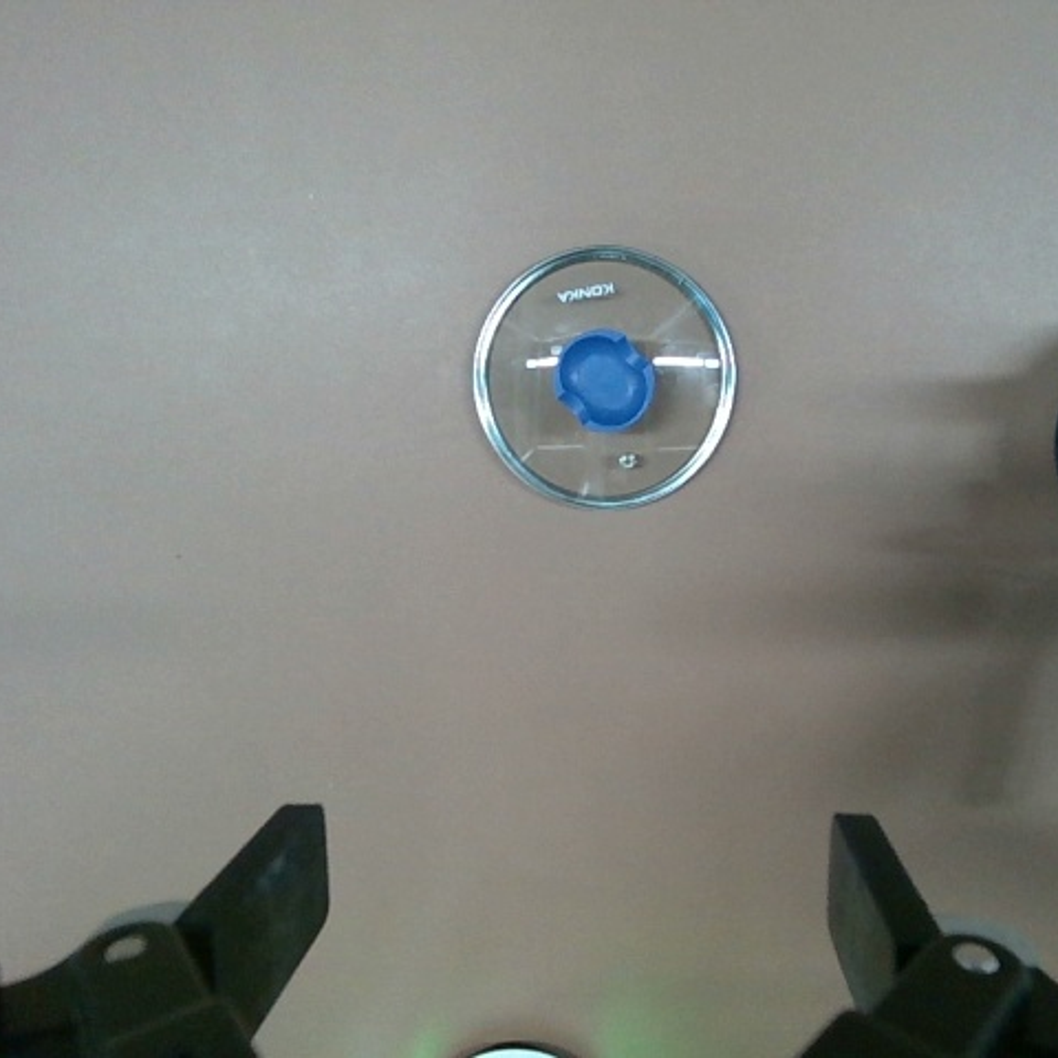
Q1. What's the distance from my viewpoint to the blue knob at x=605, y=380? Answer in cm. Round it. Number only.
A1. 52

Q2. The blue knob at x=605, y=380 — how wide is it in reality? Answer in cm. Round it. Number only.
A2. 6

